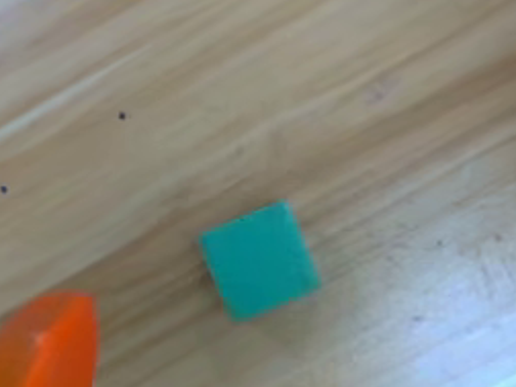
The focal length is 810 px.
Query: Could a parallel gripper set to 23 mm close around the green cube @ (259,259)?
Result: Nope.
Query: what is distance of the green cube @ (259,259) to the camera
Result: 337 mm.
